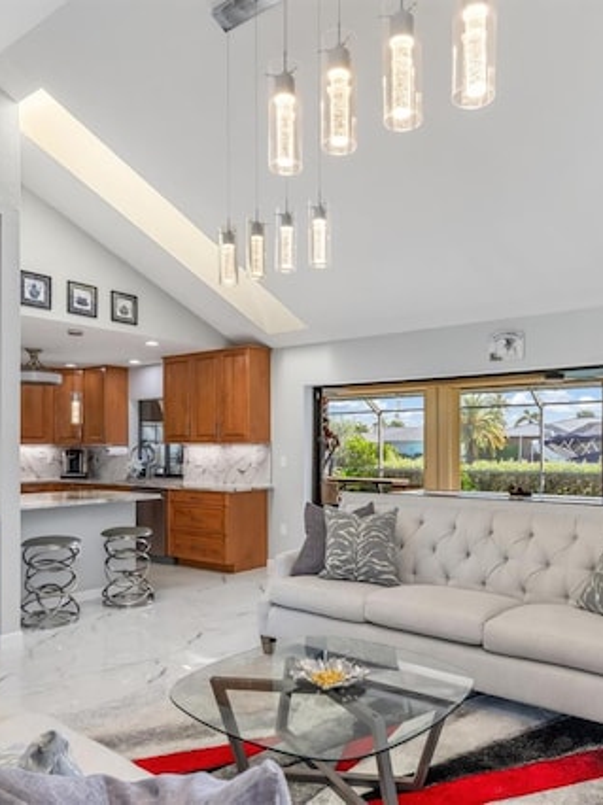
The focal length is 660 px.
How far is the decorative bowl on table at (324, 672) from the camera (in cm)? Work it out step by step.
Edge pixels: (289, 674), (368, 672)
Physical size: about 30.6 cm
Size in pixels = sqrt((368 - 289)^2 + (674 - 672)^2) = 79 px
Distance from the camera = focal length * physical size / size in pixels = 660 * 30.6 / 79 = 255.6 cm
